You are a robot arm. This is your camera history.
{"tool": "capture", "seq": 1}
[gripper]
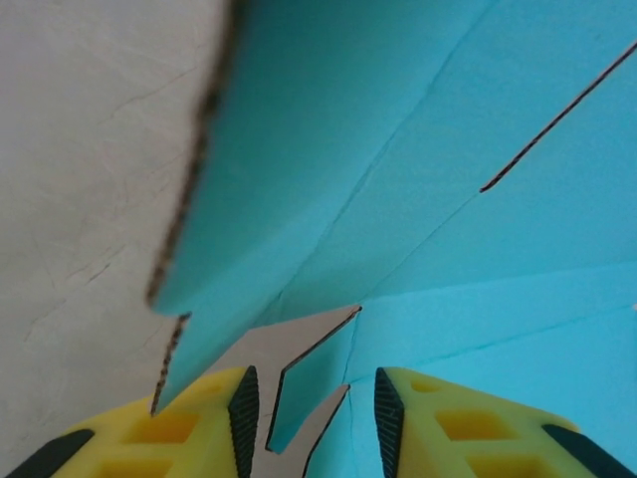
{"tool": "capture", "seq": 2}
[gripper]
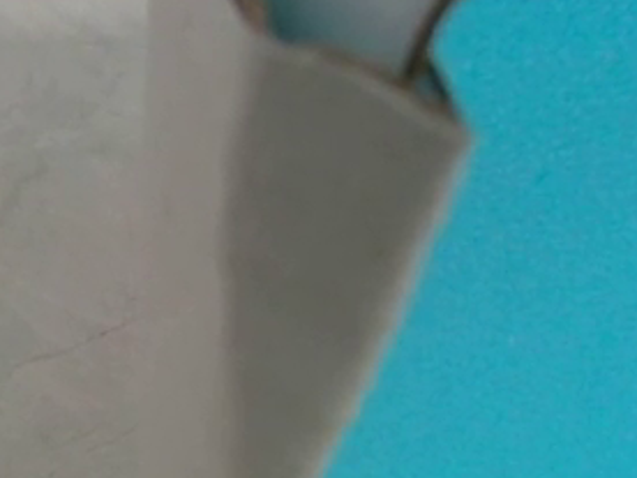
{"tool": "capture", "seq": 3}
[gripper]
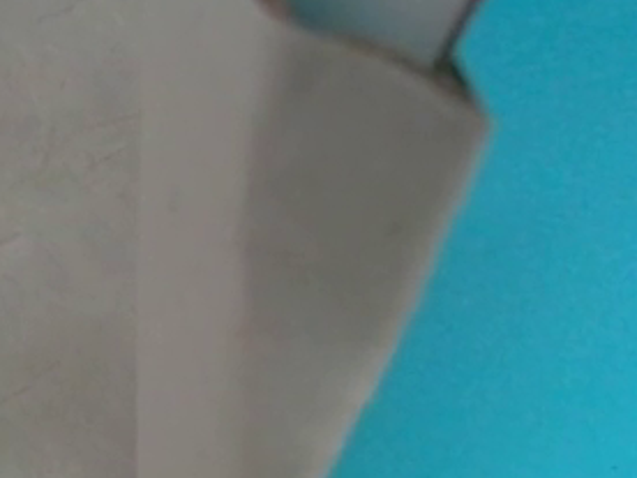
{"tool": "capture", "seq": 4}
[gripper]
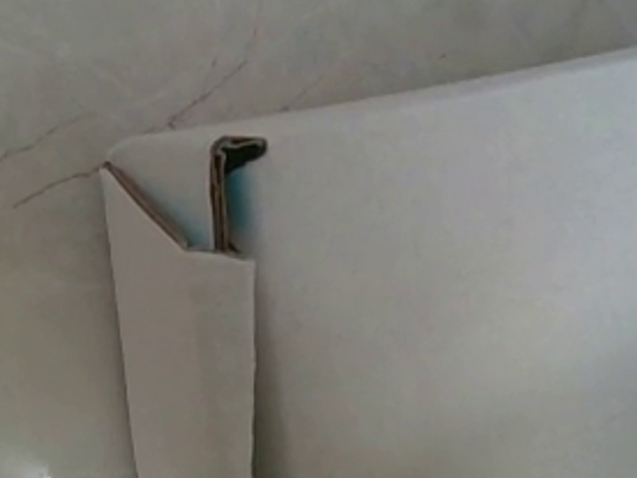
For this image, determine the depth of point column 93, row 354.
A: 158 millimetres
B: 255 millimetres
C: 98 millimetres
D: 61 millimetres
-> C
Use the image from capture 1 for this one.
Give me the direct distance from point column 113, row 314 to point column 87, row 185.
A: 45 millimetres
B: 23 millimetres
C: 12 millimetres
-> A
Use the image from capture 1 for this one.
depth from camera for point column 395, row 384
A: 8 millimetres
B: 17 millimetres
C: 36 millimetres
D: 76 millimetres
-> D
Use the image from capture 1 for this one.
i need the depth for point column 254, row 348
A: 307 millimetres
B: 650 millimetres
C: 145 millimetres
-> C
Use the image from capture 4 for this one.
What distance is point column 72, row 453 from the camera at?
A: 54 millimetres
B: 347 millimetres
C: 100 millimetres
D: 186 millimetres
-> C
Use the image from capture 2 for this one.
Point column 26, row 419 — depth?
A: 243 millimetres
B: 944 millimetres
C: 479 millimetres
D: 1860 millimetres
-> A
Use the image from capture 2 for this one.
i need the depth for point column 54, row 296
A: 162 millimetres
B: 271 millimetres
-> B
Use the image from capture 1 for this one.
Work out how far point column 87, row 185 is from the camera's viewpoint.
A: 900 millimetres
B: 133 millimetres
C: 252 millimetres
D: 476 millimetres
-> B
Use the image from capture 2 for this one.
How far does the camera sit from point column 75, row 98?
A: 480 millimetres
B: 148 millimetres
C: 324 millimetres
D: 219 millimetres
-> C
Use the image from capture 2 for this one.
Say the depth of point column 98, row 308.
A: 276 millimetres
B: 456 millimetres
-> A
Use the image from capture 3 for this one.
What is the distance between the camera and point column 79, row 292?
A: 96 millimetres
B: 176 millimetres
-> B
